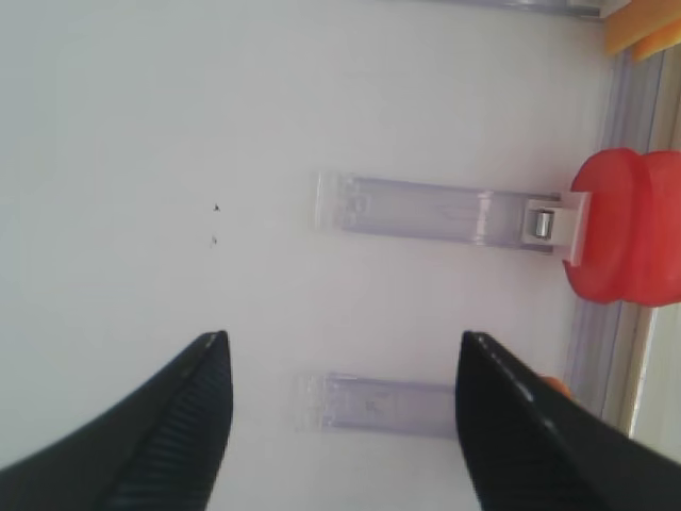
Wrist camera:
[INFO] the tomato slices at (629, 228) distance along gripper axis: 12 cm
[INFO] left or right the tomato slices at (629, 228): right
